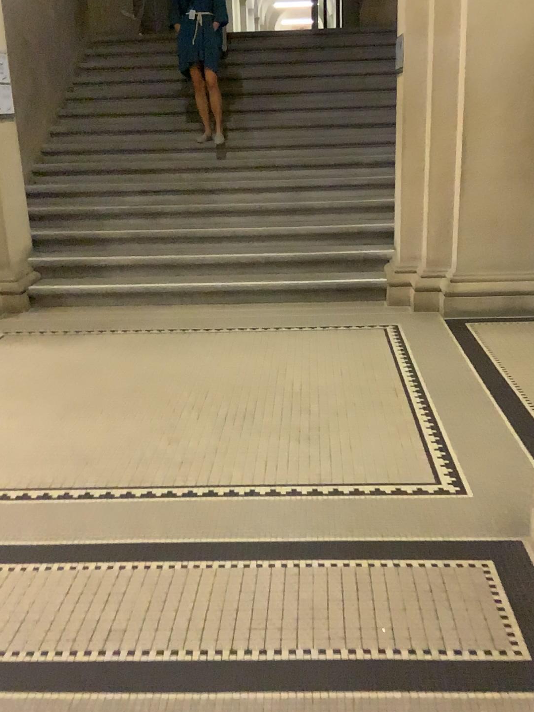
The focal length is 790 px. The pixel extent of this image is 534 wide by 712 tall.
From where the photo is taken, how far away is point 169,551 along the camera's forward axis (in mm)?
2621

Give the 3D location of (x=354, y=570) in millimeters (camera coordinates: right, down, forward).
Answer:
(274, 668, 2465)

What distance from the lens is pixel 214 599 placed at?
2.34 metres

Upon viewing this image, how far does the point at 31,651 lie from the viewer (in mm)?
2149

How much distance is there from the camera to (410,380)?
4122 millimetres

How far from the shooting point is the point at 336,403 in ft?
12.7

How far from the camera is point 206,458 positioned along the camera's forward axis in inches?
131

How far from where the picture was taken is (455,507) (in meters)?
2.81

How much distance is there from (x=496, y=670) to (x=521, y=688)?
0.28 ft

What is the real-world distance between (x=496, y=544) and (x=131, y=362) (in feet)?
8.63

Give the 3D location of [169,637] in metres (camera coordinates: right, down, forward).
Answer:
(-0.27, 0.77, 2.19)

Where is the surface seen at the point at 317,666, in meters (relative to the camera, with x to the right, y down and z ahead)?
(0.13, 0.80, 2.04)

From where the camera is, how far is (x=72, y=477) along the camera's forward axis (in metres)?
3.20

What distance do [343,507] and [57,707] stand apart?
1239 millimetres

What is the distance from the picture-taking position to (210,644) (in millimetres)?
2146
